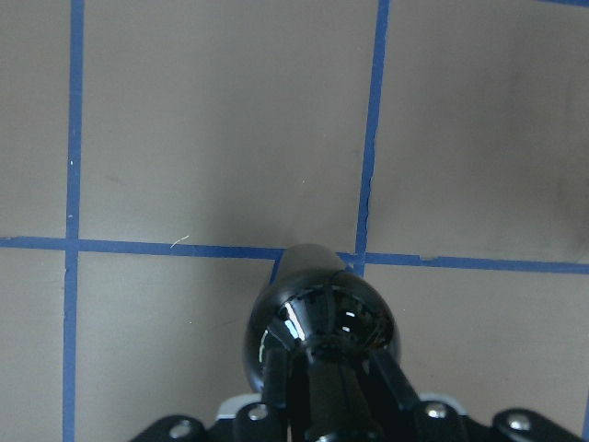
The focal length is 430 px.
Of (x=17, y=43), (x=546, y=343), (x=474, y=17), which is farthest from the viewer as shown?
(x=546, y=343)

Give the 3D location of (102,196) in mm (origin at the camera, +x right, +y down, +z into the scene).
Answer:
(-160, -19, 348)

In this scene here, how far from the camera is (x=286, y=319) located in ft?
0.60

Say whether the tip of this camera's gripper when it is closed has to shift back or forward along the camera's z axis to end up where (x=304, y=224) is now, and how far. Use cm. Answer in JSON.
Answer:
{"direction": "forward", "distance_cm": 20.7}

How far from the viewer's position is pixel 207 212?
1.174 feet

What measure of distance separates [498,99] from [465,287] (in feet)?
0.56

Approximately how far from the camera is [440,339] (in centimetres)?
39.1

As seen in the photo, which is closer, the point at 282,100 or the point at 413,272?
the point at 282,100

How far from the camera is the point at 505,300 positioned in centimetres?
39.4

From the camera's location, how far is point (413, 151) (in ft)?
1.21

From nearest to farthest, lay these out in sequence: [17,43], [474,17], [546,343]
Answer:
[17,43], [474,17], [546,343]

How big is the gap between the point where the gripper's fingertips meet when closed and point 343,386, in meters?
0.03

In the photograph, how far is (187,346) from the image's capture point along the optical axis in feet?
1.21

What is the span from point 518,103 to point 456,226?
0.398ft

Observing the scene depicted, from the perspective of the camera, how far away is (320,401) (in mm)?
125

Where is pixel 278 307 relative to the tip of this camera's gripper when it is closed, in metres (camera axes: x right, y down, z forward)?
(-0.021, -0.020, 0.027)

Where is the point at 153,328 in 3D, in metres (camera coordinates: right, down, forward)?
(-0.124, 0.092, 0.364)

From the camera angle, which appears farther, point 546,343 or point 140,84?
point 546,343

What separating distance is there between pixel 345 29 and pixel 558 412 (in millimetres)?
410

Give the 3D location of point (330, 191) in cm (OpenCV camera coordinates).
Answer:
(2.8, -2.4, 36.6)

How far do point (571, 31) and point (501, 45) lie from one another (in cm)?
6.7

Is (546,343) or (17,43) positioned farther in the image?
(546,343)

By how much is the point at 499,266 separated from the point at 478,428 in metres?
0.31

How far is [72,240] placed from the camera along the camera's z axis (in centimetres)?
35.0

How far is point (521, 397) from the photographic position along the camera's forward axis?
406mm

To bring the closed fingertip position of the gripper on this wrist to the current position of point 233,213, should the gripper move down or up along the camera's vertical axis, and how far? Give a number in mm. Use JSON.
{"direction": "up", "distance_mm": 64}

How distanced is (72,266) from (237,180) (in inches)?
6.06
